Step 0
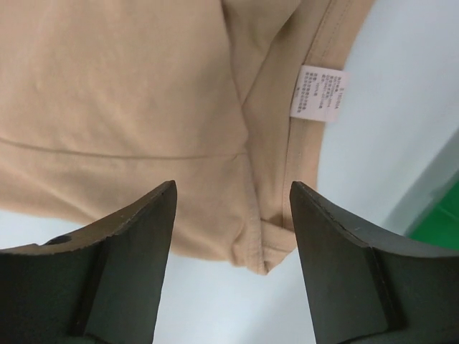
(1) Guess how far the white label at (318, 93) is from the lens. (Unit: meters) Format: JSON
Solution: {"answer_m": 0.179}
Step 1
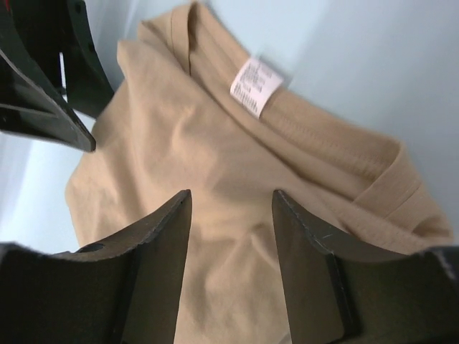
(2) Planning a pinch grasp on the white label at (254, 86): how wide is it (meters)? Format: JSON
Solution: {"answer_m": 0.034}
